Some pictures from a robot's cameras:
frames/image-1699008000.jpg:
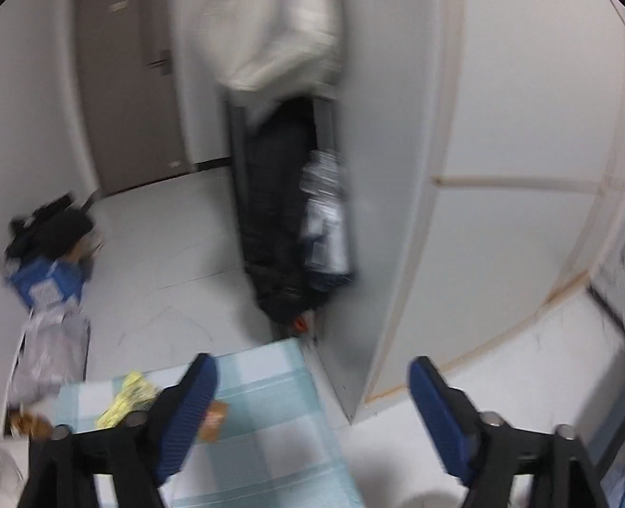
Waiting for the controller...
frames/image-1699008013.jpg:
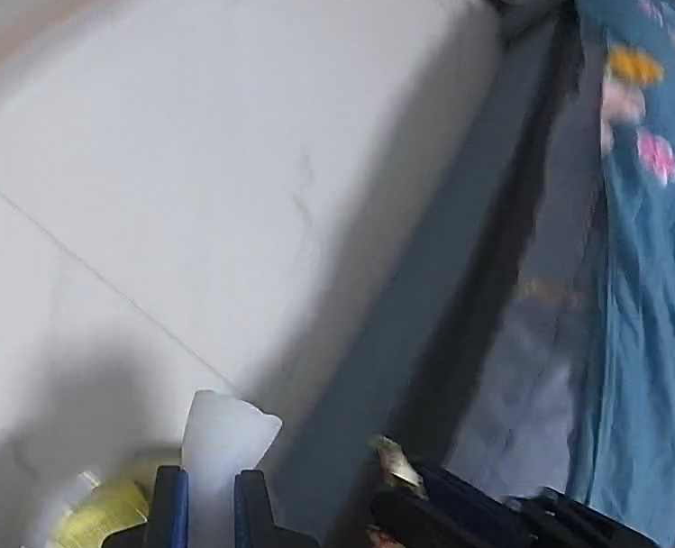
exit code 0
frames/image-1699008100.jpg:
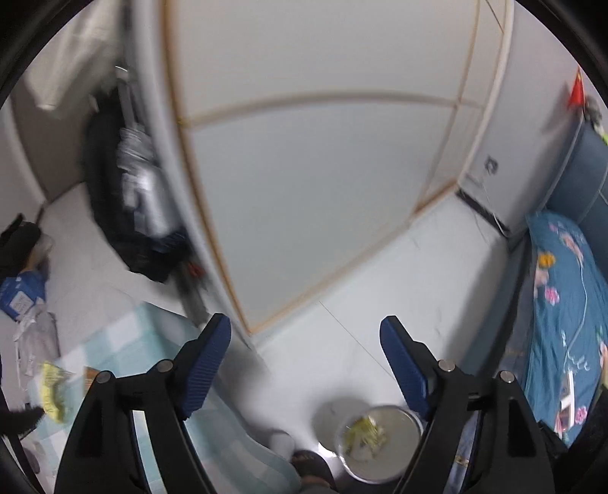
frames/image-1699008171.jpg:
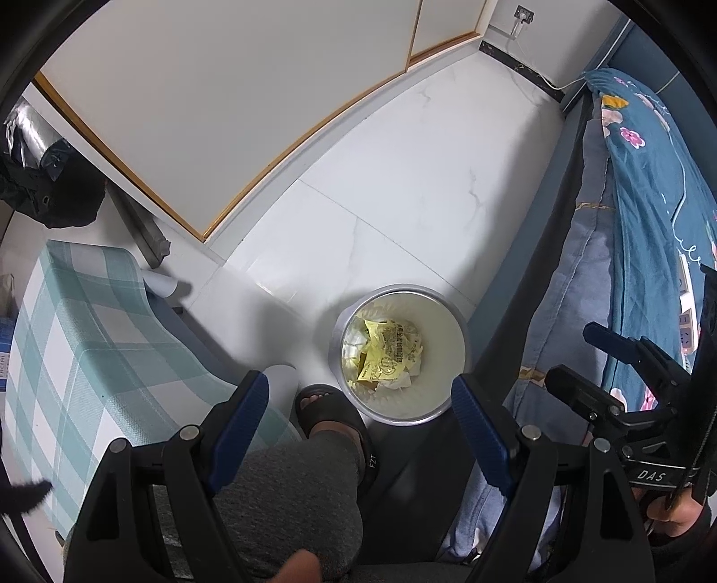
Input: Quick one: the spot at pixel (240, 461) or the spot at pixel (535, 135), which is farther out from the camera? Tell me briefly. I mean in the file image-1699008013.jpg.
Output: The spot at pixel (535, 135), I'd say.
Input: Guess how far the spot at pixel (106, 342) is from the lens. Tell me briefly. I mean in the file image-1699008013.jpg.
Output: I'd estimate 59.4 centimeters.
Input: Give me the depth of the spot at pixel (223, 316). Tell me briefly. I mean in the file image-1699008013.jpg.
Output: I'd estimate 69.1 centimeters.
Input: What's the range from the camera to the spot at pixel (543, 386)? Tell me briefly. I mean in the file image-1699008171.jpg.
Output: Approximately 23.1 centimeters.
